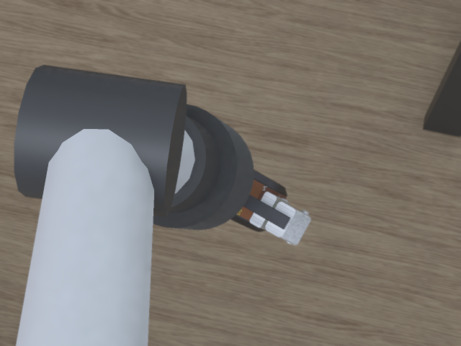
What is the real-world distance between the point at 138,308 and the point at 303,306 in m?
1.40

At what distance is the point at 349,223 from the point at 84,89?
1433mm

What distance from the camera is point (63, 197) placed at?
0.31 m

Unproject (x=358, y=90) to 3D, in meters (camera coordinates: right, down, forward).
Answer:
(0.275, -0.178, 1.874)

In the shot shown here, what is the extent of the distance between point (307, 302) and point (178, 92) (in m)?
1.36

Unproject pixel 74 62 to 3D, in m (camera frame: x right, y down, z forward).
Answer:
(-0.337, -0.239, 1.882)

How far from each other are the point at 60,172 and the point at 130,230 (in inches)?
1.55

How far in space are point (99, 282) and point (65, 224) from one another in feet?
0.10

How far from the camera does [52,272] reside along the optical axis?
0.939 ft

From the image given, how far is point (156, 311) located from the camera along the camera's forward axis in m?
1.65

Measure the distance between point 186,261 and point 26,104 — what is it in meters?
1.37

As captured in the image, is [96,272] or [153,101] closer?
[96,272]

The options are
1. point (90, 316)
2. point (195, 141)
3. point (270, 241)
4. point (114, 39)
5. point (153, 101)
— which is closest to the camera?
point (90, 316)

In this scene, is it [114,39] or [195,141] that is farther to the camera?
[114,39]

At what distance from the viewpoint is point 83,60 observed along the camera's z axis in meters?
1.89

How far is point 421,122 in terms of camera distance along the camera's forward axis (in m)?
1.84

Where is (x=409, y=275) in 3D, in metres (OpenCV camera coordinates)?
(0.349, 0.200, 1.697)

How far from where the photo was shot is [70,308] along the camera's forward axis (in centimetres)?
27.3

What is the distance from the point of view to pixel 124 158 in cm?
33.0

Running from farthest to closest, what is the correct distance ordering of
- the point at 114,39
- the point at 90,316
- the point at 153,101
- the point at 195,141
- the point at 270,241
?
the point at 114,39 → the point at 270,241 → the point at 195,141 → the point at 153,101 → the point at 90,316

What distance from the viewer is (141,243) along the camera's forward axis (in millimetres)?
308

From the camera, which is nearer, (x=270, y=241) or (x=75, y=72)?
(x=75, y=72)

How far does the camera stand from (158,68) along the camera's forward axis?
1882mm
